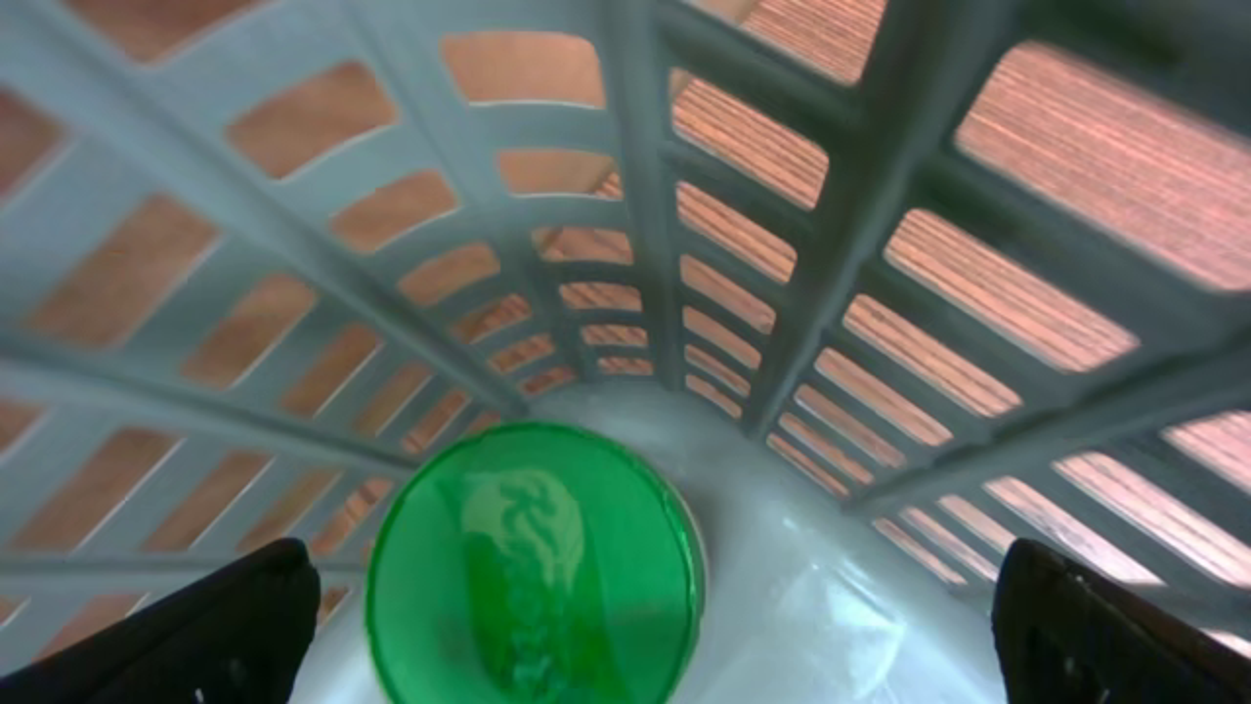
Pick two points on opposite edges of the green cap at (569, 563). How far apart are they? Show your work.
Physical size ≈ 6.8 cm
Opposite edges: (372, 563), (702, 563)
Apparent size = 702 − 372 = 330 px
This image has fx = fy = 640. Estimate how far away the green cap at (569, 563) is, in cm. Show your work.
Depth = focal length × physical size ÷ apparent size = 640 × 6.8 ÷ 330 = 13.2 cm
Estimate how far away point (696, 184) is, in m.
0.10
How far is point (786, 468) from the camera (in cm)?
19.4
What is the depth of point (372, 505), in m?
0.18
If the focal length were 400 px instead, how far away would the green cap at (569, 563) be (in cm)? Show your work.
Depth = focal length × physical size ÷ apparent size = 400 × 6.8 ÷ 330 = 8.2 cm
